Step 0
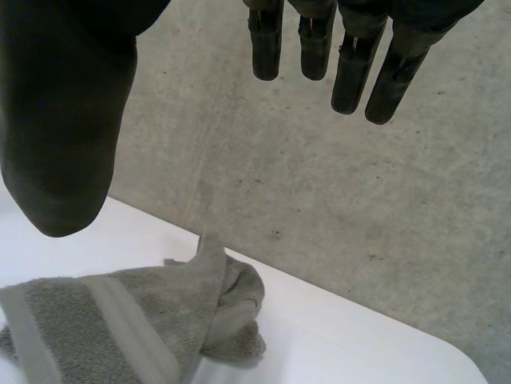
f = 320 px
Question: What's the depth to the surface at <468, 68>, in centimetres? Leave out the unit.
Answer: 55.1

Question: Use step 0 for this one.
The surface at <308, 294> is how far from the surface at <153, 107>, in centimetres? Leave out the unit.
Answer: 52.1

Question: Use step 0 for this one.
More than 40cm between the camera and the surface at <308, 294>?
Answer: yes

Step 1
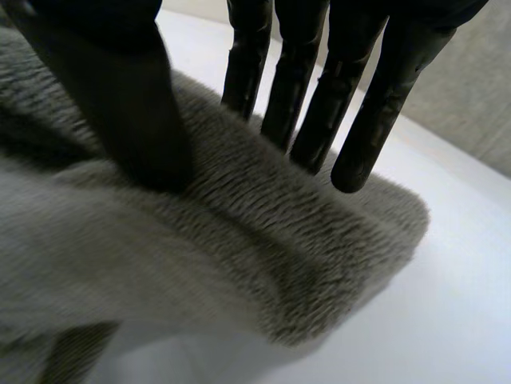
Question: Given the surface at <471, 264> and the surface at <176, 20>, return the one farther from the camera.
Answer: surface at <176, 20>

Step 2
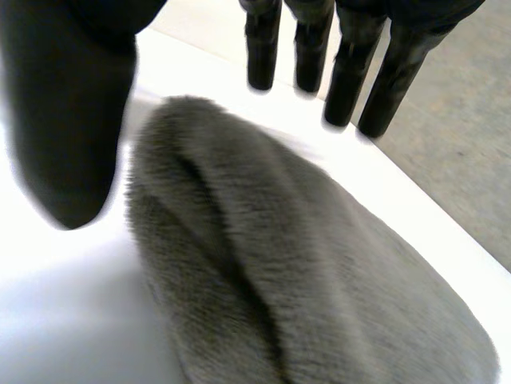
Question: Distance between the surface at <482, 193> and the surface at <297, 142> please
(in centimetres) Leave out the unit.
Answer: 37.7

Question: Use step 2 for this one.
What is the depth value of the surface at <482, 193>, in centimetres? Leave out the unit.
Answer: 58.3

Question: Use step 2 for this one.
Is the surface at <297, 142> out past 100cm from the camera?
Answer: no

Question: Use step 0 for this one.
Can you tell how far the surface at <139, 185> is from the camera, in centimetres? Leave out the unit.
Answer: 73.8

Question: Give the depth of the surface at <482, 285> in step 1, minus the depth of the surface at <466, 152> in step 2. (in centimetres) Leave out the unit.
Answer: -36.9

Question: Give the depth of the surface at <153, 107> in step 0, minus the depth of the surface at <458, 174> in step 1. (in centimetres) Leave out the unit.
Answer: 28.8

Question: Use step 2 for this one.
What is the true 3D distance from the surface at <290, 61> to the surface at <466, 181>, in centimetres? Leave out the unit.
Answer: 45.7

